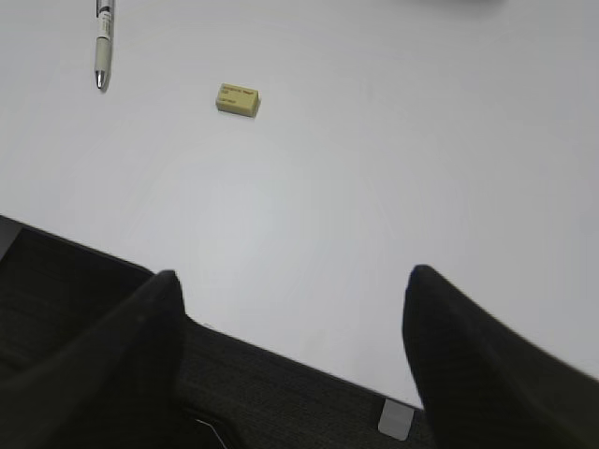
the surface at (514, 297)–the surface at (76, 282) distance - 93 cm
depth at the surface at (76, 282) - 99 cm
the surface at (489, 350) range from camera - 8 cm
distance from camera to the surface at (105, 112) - 39 cm
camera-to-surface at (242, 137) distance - 38 cm
